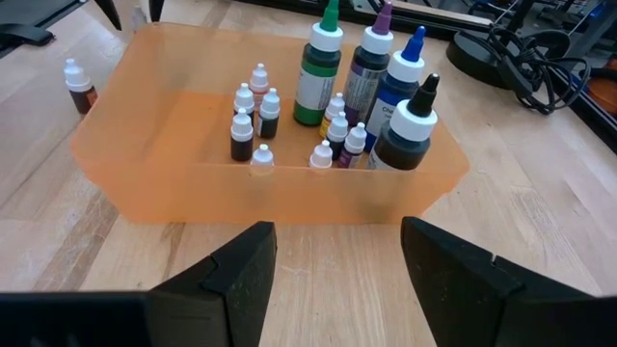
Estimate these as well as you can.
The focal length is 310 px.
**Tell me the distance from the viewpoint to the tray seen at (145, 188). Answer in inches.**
7

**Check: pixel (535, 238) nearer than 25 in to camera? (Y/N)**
Y.

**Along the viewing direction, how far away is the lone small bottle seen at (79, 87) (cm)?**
26

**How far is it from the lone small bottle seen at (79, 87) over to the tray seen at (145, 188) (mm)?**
149

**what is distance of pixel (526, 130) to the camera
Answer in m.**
0.40

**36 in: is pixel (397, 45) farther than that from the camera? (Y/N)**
N.

